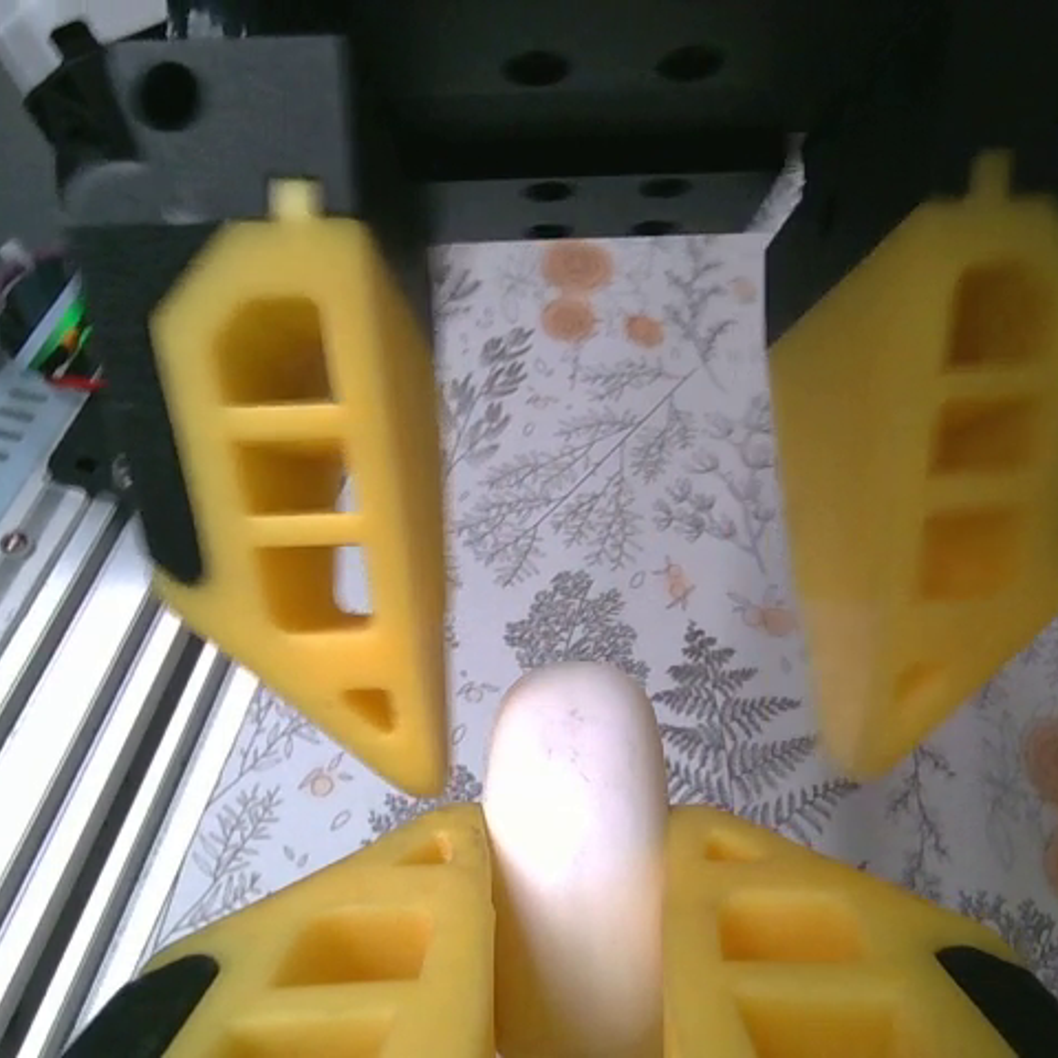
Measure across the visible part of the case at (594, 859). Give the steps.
Actual size ≈ 1.6 cm
Edge pixels: (494, 859), (662, 859)
Size in the image = 662 - 494 = 168 px
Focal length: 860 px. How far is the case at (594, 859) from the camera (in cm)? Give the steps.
Distance from the camera = focal length · actual size / size in the image = 860 · 1.6 / 168 = 8.2 cm
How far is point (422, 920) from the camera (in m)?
0.071
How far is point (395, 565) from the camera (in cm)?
8.5
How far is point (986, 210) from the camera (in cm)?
7.6
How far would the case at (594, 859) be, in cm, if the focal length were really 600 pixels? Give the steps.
Distance from the camera = focal length · actual size / size in the image = 600 · 1.6 / 168 = 5.7 cm
